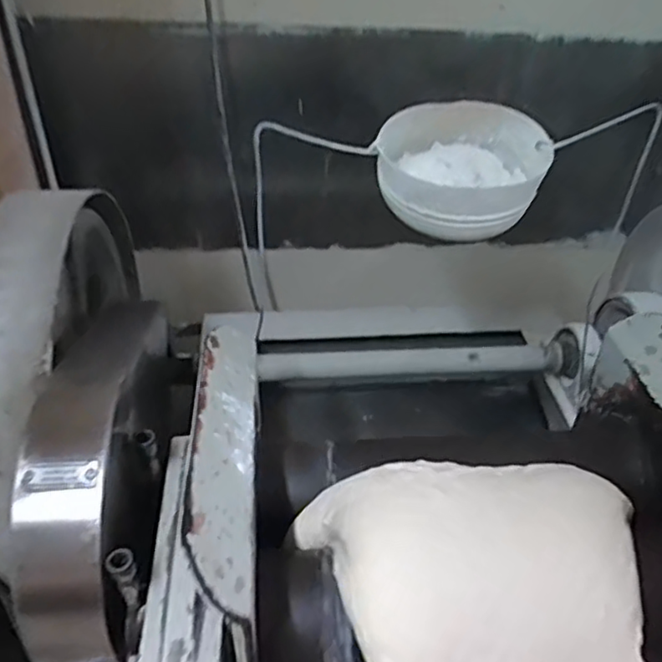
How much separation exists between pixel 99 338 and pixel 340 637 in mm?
565

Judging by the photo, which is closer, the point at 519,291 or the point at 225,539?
the point at 225,539

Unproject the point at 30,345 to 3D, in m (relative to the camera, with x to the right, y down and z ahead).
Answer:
(-0.305, 0.015, 0.682)

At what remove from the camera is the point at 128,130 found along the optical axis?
49.04 inches

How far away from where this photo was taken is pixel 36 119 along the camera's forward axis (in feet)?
3.547

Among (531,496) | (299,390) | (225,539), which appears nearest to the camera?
(225,539)

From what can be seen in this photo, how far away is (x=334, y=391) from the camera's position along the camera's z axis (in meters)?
1.267

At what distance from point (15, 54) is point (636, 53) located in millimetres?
1127

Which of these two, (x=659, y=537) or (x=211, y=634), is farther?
(x=659, y=537)

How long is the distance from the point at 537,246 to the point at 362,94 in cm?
52.3

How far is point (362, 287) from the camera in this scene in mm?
1416

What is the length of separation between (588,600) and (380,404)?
74.3 centimetres

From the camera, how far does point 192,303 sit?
1396mm

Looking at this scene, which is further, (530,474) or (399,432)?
(399,432)

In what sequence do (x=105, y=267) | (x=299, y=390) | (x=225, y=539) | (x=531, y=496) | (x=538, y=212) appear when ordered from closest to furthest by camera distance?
(x=225, y=539) → (x=531, y=496) → (x=105, y=267) → (x=299, y=390) → (x=538, y=212)

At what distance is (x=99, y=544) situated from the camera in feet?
1.842

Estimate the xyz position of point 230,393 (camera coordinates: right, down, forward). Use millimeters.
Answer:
(-97, 60, 647)

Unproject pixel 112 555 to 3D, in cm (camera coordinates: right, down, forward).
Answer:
(-17.9, 18.4, 55.1)

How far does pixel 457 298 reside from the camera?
149.1cm

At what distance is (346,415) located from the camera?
50.54 inches

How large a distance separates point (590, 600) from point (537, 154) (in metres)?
0.451

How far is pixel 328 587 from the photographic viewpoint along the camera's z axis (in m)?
0.578

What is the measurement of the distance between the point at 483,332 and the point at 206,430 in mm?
702
